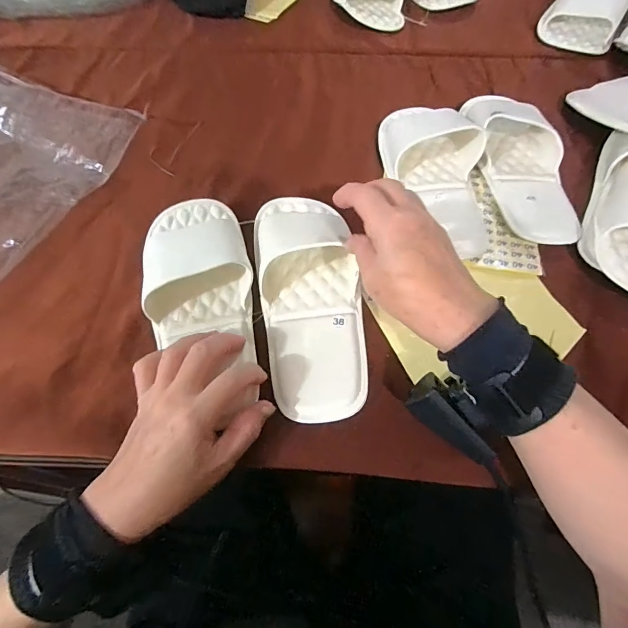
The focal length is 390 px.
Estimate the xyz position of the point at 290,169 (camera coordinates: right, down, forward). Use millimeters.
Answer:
(-29, -180, 485)

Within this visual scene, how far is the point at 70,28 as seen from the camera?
654mm

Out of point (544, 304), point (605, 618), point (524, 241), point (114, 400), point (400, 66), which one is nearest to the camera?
point (605, 618)

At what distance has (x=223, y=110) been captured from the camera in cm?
54.7

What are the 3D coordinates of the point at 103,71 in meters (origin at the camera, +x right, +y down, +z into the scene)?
(-0.322, -0.372, 0.594)

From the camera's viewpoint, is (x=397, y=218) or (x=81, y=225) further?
(x=81, y=225)

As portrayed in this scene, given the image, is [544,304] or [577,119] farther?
[577,119]

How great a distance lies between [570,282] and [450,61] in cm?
41.3

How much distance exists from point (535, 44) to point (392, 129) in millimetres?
364

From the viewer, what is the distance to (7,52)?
608 mm

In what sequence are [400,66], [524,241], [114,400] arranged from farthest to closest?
1. [400,66]
2. [524,241]
3. [114,400]

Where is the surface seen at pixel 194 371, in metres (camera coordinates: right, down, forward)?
(-0.086, 0.042, 0.280)

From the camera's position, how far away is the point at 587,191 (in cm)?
45.0

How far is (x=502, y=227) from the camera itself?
0.416m

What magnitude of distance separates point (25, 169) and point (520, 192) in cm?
56.7

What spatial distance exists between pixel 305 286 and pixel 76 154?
0.327 m

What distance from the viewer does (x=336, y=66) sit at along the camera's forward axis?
589 millimetres

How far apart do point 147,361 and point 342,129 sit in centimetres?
39.9

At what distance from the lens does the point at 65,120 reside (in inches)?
18.87

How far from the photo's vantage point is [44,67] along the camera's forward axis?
59.6 centimetres

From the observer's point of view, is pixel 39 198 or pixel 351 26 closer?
pixel 39 198

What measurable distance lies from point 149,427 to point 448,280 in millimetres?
223

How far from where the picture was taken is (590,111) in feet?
1.633
